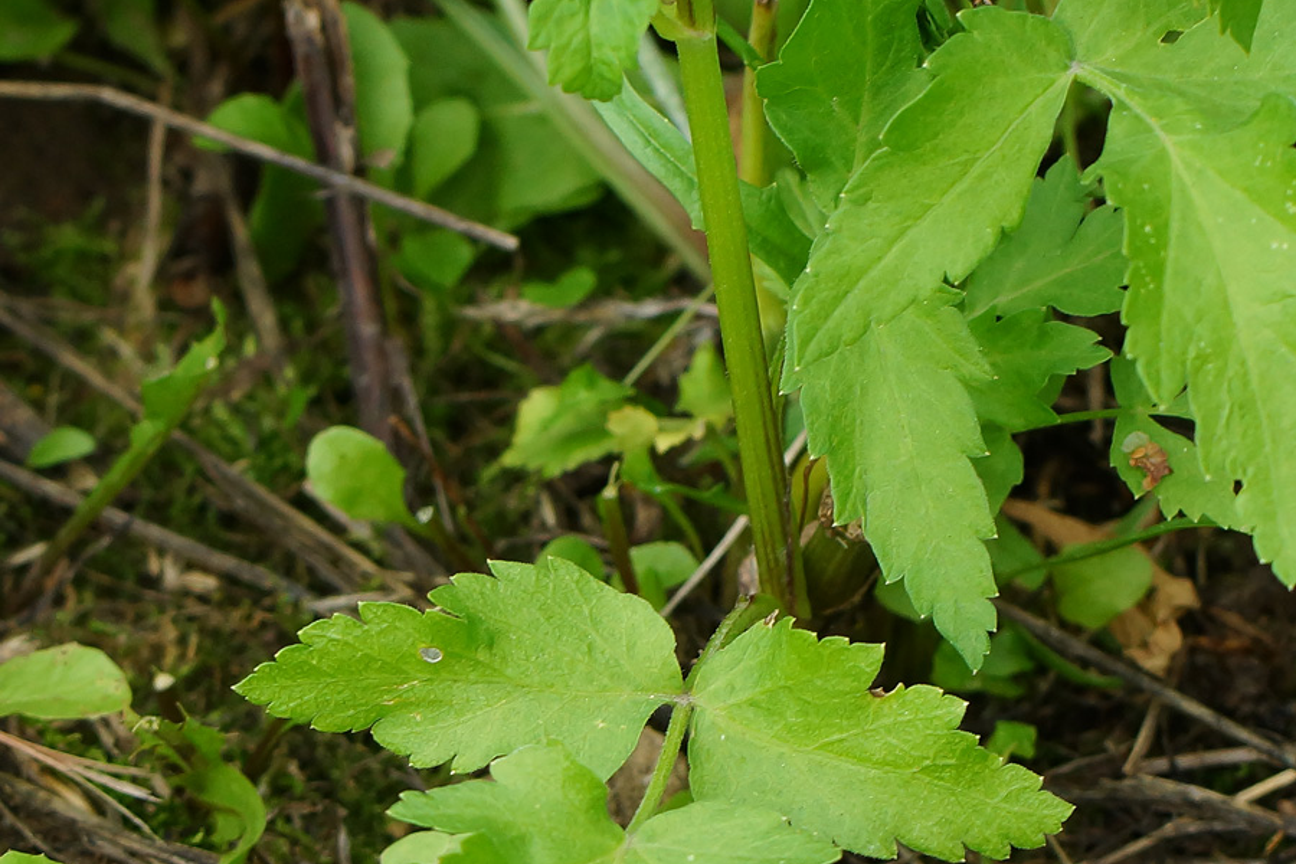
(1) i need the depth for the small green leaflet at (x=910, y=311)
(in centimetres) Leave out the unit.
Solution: 26.2
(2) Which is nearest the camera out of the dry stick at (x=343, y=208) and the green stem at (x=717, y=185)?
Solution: green stem
